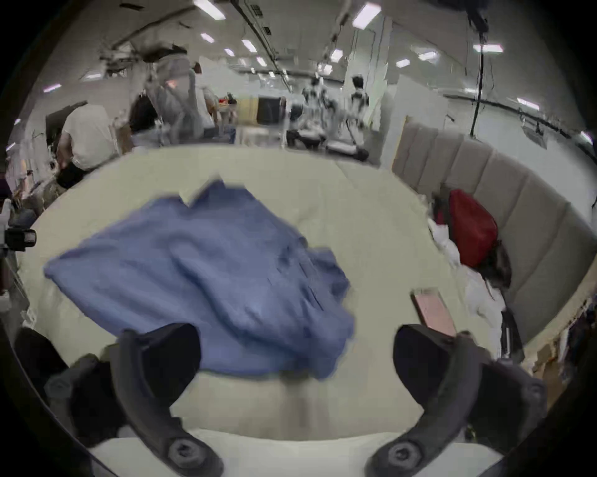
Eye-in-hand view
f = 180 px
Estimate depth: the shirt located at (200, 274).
0.223 meters.
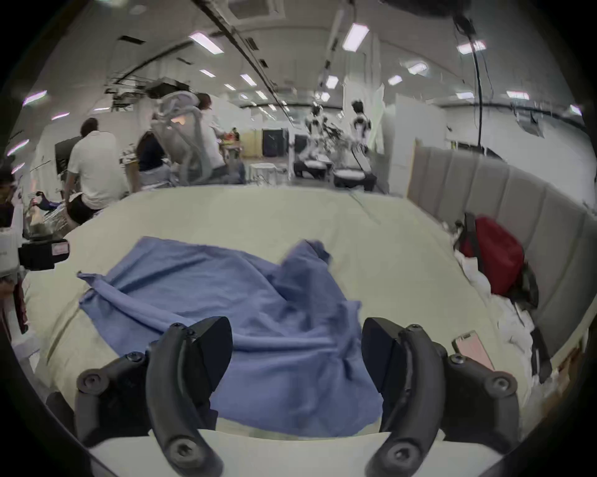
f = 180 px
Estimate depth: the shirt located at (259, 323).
0.233 meters.
